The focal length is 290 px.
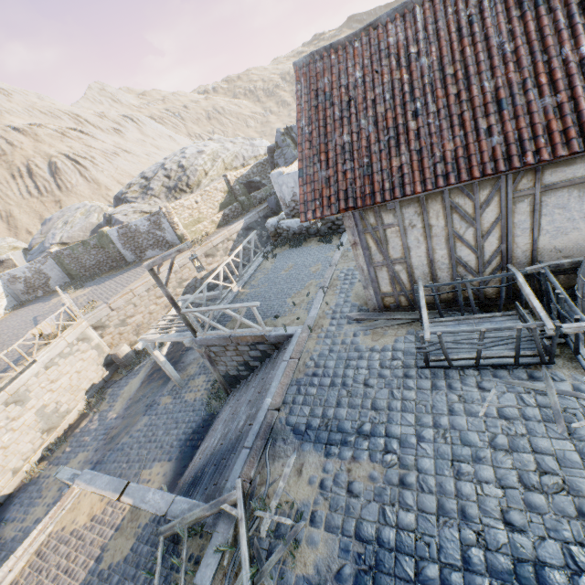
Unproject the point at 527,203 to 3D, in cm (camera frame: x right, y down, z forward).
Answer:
(420, -159, 521)

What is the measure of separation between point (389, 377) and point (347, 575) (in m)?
3.16

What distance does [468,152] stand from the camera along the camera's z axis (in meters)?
5.20

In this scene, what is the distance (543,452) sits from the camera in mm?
4031

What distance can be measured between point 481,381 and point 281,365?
4252mm

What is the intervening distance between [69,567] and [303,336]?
20.4ft

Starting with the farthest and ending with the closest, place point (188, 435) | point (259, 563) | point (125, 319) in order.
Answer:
point (125, 319) → point (188, 435) → point (259, 563)

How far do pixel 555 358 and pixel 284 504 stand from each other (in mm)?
5175

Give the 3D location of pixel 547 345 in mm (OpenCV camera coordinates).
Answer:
(4220, 883, 4832)

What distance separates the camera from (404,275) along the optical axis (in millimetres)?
6805

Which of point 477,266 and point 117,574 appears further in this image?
point 477,266

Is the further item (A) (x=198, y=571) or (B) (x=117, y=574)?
(B) (x=117, y=574)

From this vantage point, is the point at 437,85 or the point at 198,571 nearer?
the point at 198,571

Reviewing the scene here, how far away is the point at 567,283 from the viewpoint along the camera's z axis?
19.0 ft

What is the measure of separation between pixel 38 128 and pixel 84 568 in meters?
76.0

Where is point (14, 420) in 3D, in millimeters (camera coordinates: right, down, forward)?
(-11895, 5488, 12500)

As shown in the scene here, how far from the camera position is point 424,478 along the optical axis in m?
4.28

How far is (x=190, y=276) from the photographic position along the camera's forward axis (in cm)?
1984

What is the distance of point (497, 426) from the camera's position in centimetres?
450

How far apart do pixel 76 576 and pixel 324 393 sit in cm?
526

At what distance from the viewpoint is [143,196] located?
28578 millimetres

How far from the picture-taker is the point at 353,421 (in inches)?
214

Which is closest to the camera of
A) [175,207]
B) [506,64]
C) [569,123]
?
[569,123]
